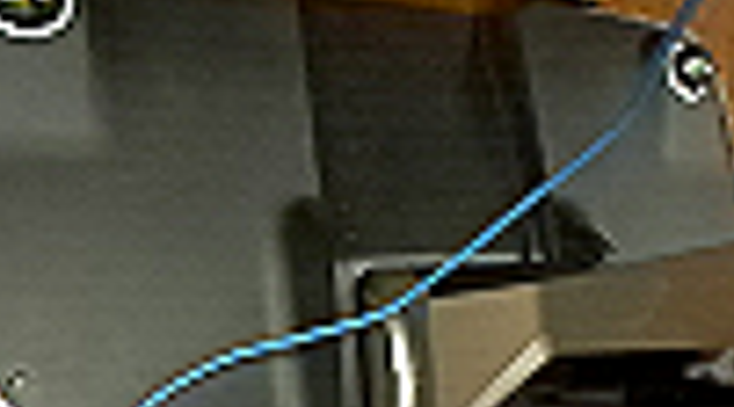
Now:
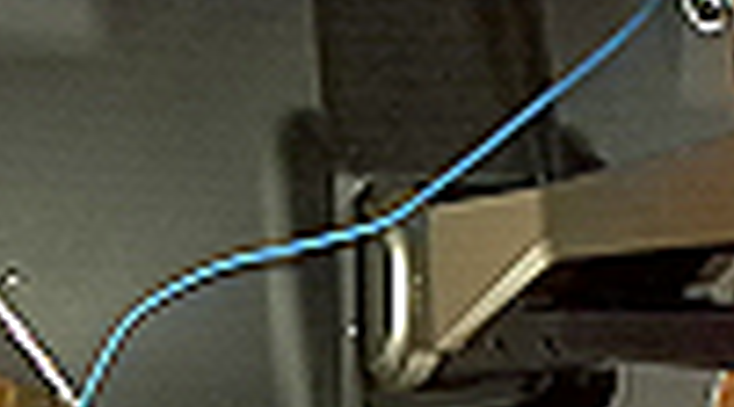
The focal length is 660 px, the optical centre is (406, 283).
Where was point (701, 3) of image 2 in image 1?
[684, 73]
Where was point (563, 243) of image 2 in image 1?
[561, 338]
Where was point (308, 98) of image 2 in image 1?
[307, 186]
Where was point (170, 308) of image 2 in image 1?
[177, 403]
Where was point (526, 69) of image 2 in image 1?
[517, 144]
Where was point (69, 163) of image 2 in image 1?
[73, 263]
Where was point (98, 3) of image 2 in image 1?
[101, 107]
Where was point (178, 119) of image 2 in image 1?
[179, 215]
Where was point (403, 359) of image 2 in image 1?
out of view
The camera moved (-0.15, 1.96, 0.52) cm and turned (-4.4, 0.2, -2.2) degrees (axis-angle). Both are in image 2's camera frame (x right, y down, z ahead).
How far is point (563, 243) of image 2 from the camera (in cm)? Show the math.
Match in image 1: (561, 338)
Lens distortion: small
With the camera's turn undone = (561, 338) rotated by (4.4, -0.2, 2.2) degrees = (557, 293)
Disparity in y = 293 - 243 = 50 px
Pixels from centre = 293 - 283 = 10 px
Depth = (focal length * move down - pixels from centre * move ahead) / disparity = (660 * 1.96 - 10 * 0.52) / 50 = (1293.6 - 5.2) / 50 = 1288.4 / 50 = 25.8 cm
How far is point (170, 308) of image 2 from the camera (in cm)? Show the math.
Match in image 1: (177, 403)
Lens distortion: small
With the camera's turn undone = (177, 403) rotated by (4.4, -0.2, 2.2) degrees = (173, 343)
Disparity in y = 343 - 308 = 35 px
Pixels from centre = 343 - 283 = 60 px
Depth = (focal length * move down - pixels from centre * move ahead) / disparity = (660 * 1.96 - 60 * 0.52) / 35 = (1293.6 - 31.2) / 35 = 1262.4 / 35 = 36.1 cm
